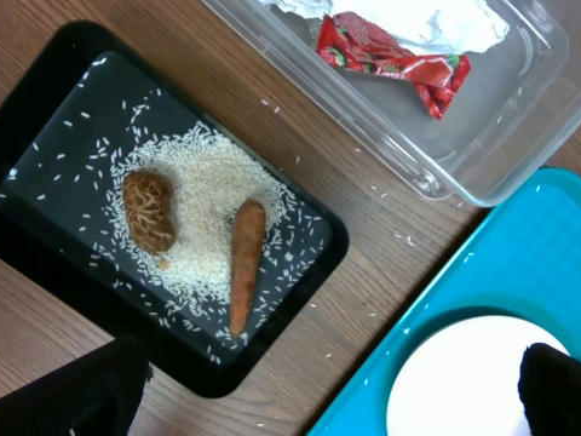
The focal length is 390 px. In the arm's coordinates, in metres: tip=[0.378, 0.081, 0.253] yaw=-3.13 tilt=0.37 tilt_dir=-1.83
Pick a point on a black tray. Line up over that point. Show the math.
Black tray: at (24, 230)
Spot straight below the gripper: (302, 229)
Gap right in the picture ≈ -0.235 m
Gap up in the picture ≈ -0.001 m
Picture right, in the arm's axes = (cos(yaw), sin(yaw)) = (cos(-3.13), sin(-3.13)) = (-1.000, -0.012)
Picture up, in the arm's axes = (-sin(yaw), cos(yaw)) = (0.012, -1.000)
Move = gap right × picture right + gap up × picture up = -0.235 × (-1.000, -0.012) + (-0.001) × (0.012, -1.000) = (0.235, 0.004) m
New position = tip + move = (0.378, 0.081) + (0.235, 0.004) = (0.613, 0.085) m
Length of the move = √(0.235² + 0.004²) = 0.235 m
Already lined up (within 0.02 m)? 0.235 ≥ 0.02, so no
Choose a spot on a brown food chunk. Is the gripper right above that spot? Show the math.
Brown food chunk: at (148, 189)
Spot straight below the gripper: (302, 229)
Gap right in the picture ≈ -0.123 m
Gap up in the picture ≈ 0.034 m
Picture right, in the arm's axes = (cos(yaw), sin(yaw)) = (cos(-3.13), sin(-3.13)) = (-1.000, -0.012)
Picture up, in the arm's axes = (-sin(yaw), cos(yaw)) = (0.012, -1.000)
Move = gap right × picture right + gap up × picture up = -0.123 × (-1.000, -0.012) + 0.034 × (0.012, -1.000) = (0.123, -0.033) m
New position = tip + move = (0.378, 0.081) + (0.123, -0.033) = (0.501, 0.048) m
Length of the move = √(0.123² + (-0.033)²) = 0.127 m
Lined up (within 0.02 m)? 0.127 ≥ 0.02, so no
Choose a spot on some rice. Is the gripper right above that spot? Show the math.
Rice: at (218, 177)
Spot straight below the gripper: (302, 229)
Gap right in the picture ≈ -0.072 m
Gap up in the picture ≈ 0.045 m
Picture right, in the arm's axes = (cos(yaw), sin(yaw)) = (cos(-3.13), sin(-3.13)) = (-1.000, -0.012)
Picture up, in the arm's axes = (-sin(yaw), cos(yaw)) = (0.012, -1.000)
Move = gap right × picture right + gap up × picture up = -0.072 × (-1.000, -0.012) + 0.045 × (0.012, -1.000) = (0.073, -0.044) m
New position = tip + move = (0.378, 0.081) + (0.073, -0.044) = (0.451, 0.037) m
Length of the move = √(0.073² + (-0.044)²) = 0.085 m
Lined up (within 0.02 m)? 0.085 ≥ 0.02, so no
